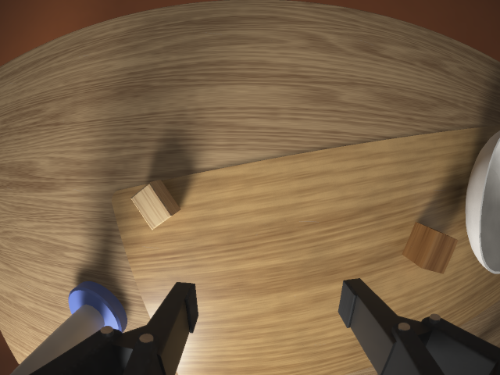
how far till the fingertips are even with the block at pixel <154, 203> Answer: Approximately 107 millimetres
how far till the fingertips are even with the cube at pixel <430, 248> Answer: Approximately 87 millimetres
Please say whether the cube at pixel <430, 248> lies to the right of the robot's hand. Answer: Yep
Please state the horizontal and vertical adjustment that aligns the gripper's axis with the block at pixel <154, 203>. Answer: Left 97 millimetres, then up 28 millimetres
